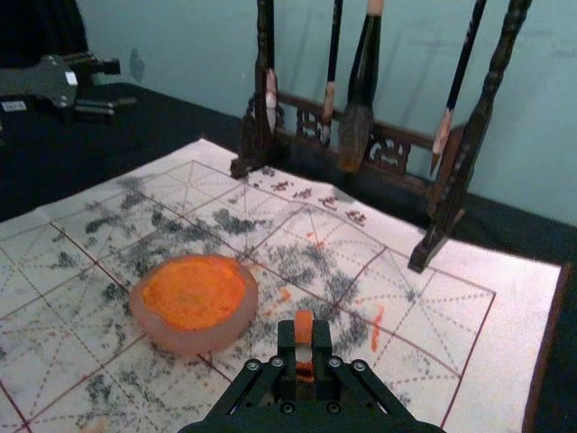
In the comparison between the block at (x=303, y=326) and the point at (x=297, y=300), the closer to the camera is the block at (x=303, y=326).
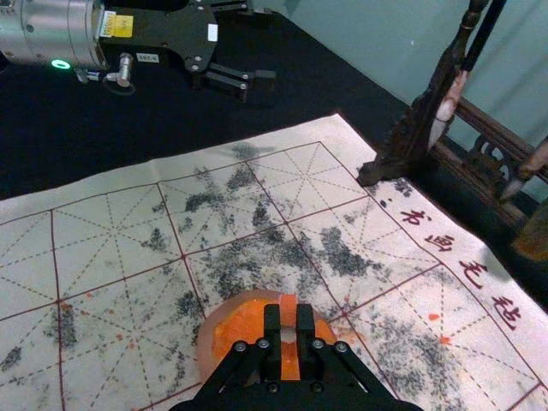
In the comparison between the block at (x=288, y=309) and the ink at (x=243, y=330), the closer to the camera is the block.
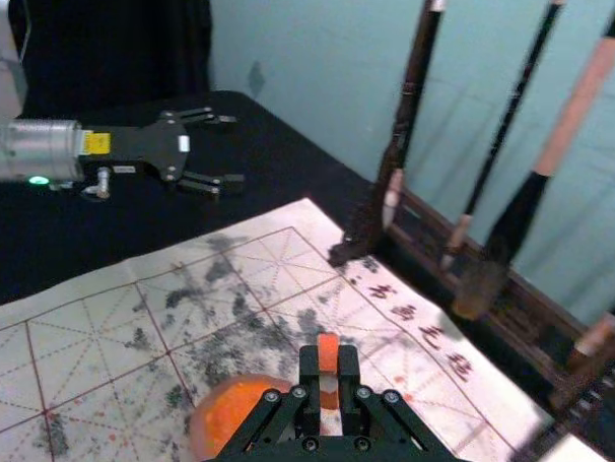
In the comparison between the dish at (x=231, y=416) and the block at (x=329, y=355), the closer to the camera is the block.
